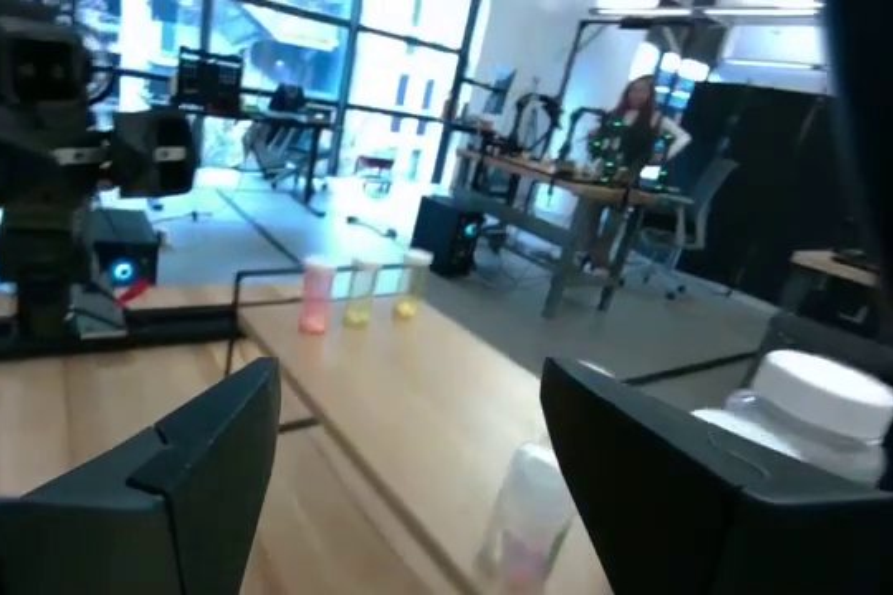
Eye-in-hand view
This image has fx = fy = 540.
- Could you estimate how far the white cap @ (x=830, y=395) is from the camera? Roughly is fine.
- 23 centimetres.
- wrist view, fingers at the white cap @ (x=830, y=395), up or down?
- Down.
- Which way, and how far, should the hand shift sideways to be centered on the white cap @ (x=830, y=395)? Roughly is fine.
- Right: 19 centimetres.
